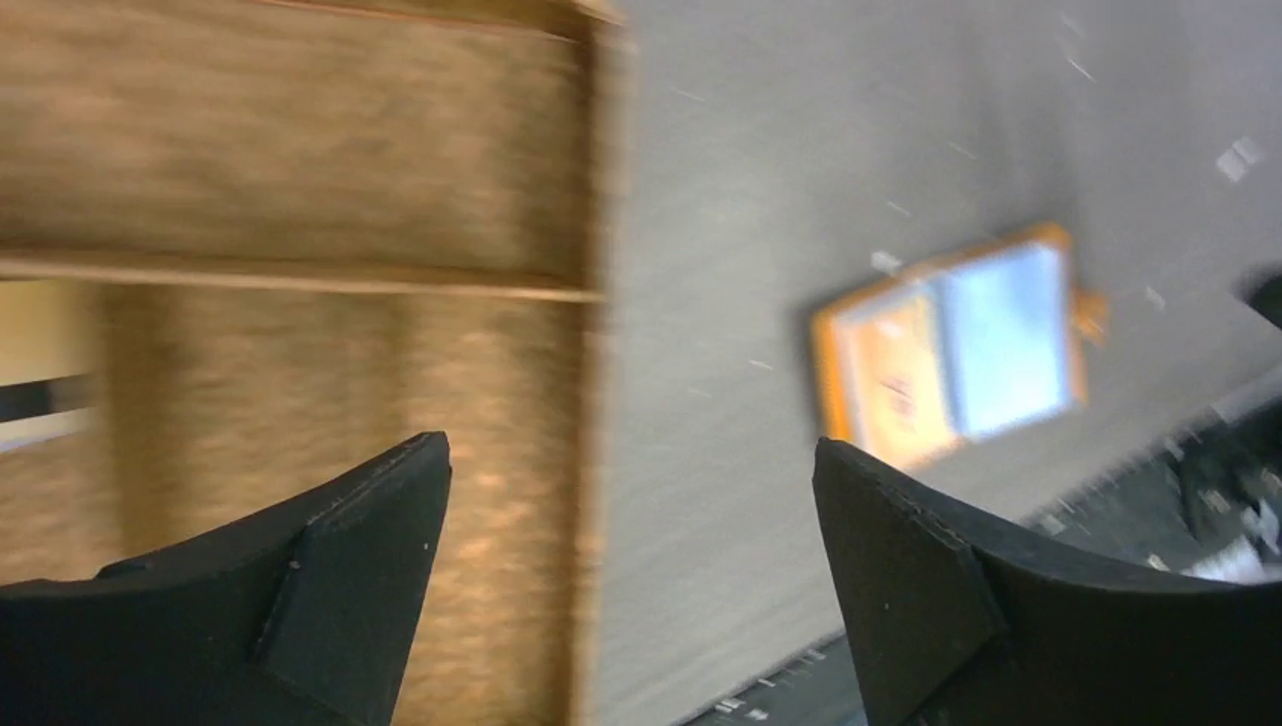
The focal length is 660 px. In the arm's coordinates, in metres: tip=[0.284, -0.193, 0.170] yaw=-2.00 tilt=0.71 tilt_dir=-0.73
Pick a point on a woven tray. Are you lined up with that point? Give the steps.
Woven tray: pixel (309, 173)
Where the gripper would land if lowered vertically: (547, 339)
Error right in the picture: about -0.093 m
Error up in the picture: about 0.072 m
Picture right, in the arm's axes = (cos(yaw), sin(yaw)) = (cos(-2.00), sin(-2.00)) = (-0.416, -0.909)
Picture up, in the arm's axes = (-sin(yaw), cos(yaw)) = (0.909, -0.416)
Move = error right * picture right + error up * picture up = -0.093 * (-0.416, -0.909) + 0.072 * (0.909, -0.416) = (0.104, 0.055) m
Goal = tip + move = (0.284, -0.193) + (0.104, 0.055) = (0.388, -0.138) m
Distance to move = sqrt(0.104^2 + 0.055^2) = 0.118 m
Lined up (within 0.02 m)? 0.118 >= 0.02, so no
